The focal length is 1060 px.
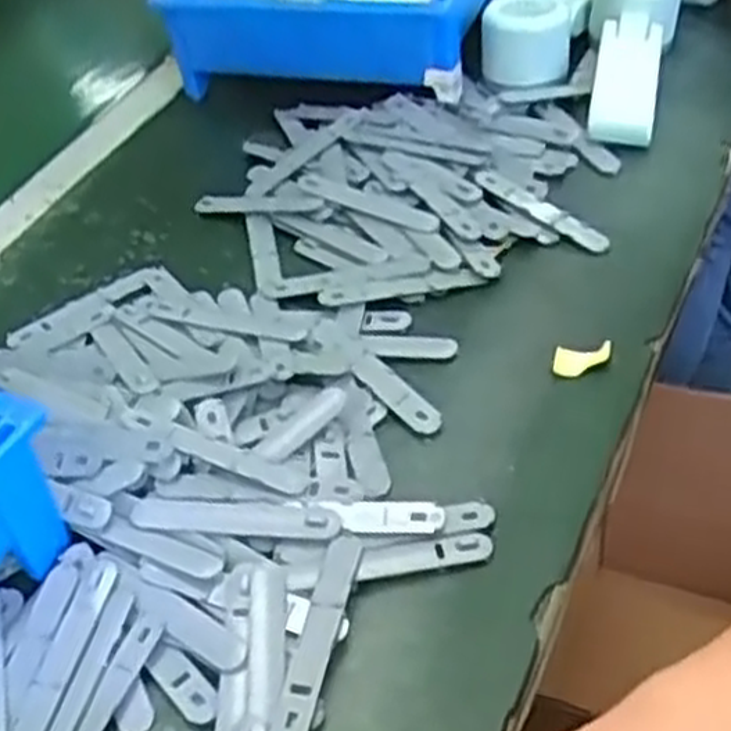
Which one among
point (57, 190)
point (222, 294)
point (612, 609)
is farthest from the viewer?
point (612, 609)

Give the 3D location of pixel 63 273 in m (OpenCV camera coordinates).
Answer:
(-0.186, -0.056, 0.648)

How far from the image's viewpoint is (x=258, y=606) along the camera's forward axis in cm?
44.1

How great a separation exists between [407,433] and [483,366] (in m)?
0.060

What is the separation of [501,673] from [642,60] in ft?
1.568

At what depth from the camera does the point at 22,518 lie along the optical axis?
1.511 ft

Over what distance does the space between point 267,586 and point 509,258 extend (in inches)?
9.72

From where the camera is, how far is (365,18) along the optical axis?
2.207 feet

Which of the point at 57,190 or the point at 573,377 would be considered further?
the point at 57,190

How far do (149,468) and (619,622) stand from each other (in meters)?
0.621

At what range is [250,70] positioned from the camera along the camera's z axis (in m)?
0.739

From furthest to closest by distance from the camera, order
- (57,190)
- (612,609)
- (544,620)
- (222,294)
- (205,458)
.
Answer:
(612,609) > (57,190) > (222,294) > (205,458) > (544,620)

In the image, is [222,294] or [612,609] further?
[612,609]

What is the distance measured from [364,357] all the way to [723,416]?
0.352 metres

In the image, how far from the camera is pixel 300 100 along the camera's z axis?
734 mm

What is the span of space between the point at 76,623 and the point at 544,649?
19.6cm

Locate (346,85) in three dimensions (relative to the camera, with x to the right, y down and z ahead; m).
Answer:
(-0.013, -0.191, 0.723)

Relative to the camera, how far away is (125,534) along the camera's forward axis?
472mm

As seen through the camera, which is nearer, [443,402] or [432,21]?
[443,402]

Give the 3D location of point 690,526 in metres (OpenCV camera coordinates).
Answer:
(0.269, 0.134, 0.889)

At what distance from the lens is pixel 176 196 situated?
2.252ft

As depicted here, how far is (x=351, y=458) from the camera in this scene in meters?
0.504

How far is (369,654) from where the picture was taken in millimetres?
434
